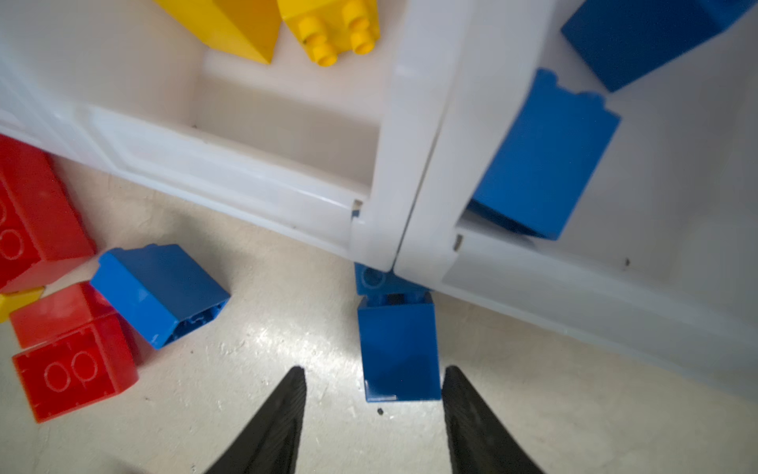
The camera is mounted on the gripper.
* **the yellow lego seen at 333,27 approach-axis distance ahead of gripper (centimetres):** 5.8
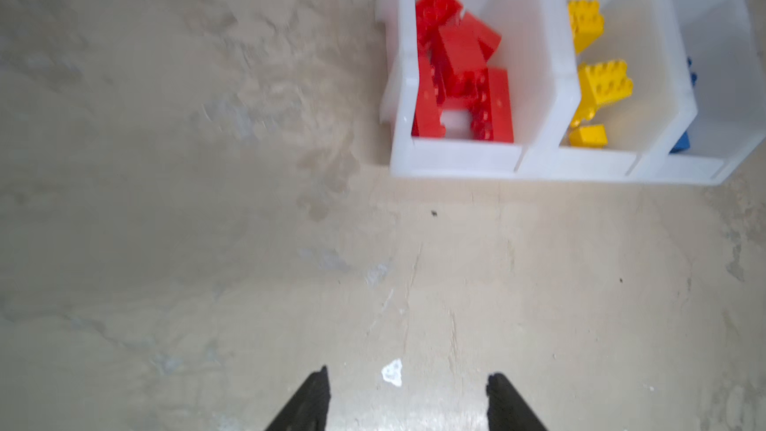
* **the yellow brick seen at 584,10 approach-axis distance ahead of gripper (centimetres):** 26.2
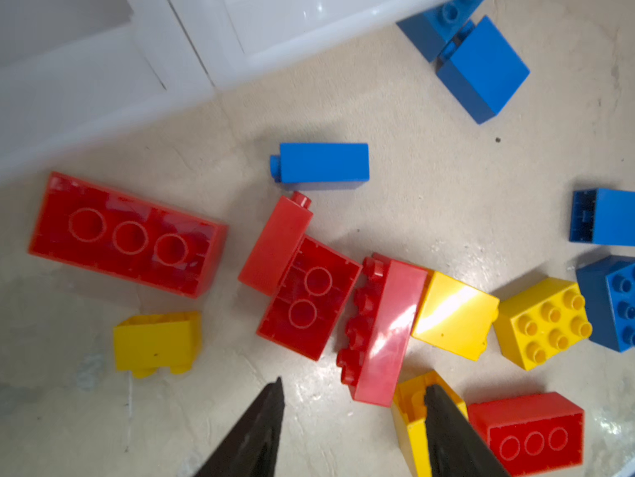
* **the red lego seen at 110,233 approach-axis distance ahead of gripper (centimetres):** 4.7
